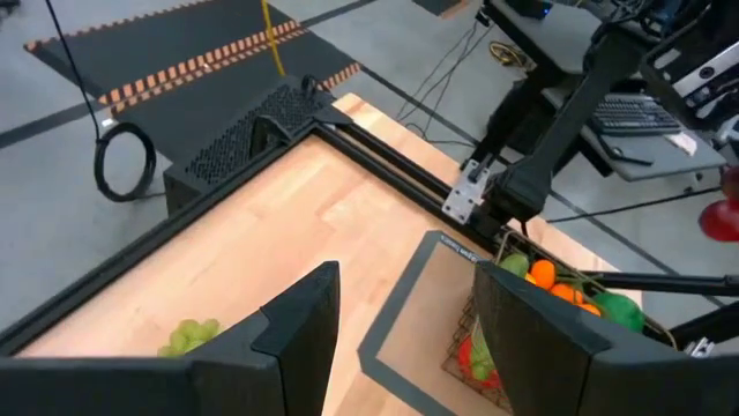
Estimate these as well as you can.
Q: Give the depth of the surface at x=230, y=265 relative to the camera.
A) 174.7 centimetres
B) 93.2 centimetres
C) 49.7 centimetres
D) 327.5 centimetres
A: C
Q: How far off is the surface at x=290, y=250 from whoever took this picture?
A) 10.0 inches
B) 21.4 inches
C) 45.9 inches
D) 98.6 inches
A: B
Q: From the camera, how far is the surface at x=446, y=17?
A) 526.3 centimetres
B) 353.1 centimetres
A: B
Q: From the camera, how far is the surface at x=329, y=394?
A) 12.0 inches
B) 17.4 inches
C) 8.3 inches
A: B
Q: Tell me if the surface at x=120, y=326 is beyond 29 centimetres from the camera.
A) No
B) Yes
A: B
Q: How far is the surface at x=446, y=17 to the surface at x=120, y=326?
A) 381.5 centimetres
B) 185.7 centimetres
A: A
